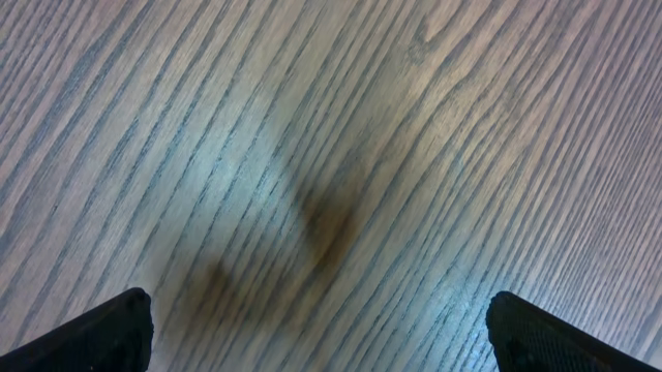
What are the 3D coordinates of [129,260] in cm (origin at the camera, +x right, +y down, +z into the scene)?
(-8.3, 3.2, 14.0)

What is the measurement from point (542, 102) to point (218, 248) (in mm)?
162

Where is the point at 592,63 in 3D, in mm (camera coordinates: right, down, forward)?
(126, -58, 158)

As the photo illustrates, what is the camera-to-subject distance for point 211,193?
0.143 meters

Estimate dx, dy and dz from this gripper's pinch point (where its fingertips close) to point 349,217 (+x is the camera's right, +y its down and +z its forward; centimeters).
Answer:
(0.9, -2.0, 5.3)

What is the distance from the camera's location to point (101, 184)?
0.458ft

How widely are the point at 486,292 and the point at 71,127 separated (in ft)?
0.639

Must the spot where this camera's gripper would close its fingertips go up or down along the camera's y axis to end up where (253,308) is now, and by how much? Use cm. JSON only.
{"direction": "down", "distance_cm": 1.9}

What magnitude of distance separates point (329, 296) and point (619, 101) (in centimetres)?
16.5

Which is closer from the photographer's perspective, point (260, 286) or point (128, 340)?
point (128, 340)

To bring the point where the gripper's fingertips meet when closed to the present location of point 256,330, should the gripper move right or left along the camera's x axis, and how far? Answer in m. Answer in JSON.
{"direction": "left", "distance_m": 0.031}

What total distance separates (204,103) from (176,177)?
0.110ft

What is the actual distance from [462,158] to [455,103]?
25 millimetres

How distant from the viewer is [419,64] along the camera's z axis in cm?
15.1

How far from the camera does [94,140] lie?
0.457ft

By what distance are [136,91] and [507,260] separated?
0.181 meters

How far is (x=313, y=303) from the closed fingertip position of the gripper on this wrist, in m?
0.055

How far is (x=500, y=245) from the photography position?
0.505 ft

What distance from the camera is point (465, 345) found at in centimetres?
15.2

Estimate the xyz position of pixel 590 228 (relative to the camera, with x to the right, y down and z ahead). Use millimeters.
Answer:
(124, 21, 158)

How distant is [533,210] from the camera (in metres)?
0.155

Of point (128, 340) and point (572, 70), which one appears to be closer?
point (128, 340)

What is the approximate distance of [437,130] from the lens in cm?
15.2

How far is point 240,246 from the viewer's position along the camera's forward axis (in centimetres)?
14.4
